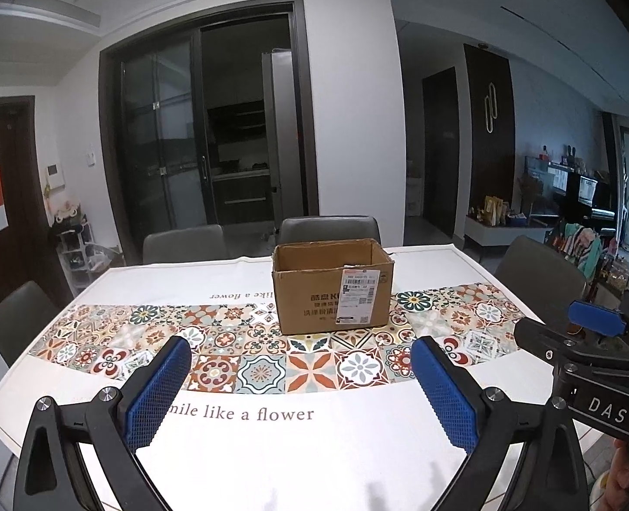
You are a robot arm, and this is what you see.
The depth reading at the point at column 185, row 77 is 1.37 m.
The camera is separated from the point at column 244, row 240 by 3.10 m.
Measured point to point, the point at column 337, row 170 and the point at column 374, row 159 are 0.25 m apart.
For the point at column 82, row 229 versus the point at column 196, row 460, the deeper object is the point at column 82, row 229.
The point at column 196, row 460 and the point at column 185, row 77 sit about 2.01 m from each other.
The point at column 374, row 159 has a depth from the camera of 1.59 m.
